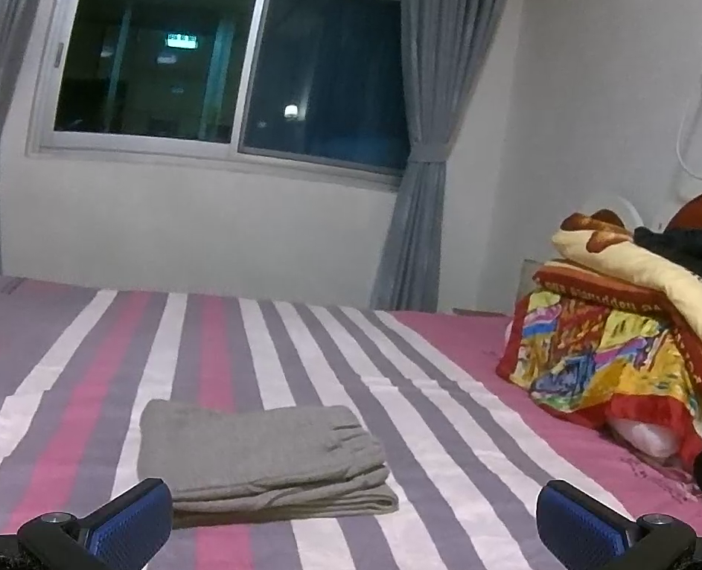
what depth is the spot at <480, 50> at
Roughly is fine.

Somewhere near 231 centimetres.

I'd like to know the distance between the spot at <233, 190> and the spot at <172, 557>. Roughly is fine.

Just about 180 centimetres.

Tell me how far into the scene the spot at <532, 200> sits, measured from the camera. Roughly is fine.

I'd say 226 centimetres.

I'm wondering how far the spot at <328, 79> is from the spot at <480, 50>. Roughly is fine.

They're about 70 centimetres apart.

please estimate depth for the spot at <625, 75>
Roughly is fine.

173 centimetres or so.

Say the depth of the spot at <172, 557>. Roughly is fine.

Roughly 46 centimetres.

